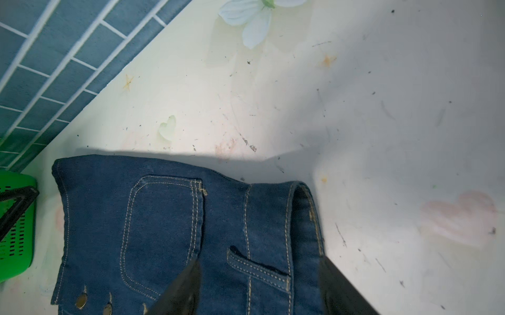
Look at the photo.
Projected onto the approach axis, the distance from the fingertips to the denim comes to 4.2 in.
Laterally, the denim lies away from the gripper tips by 5.0 in left.
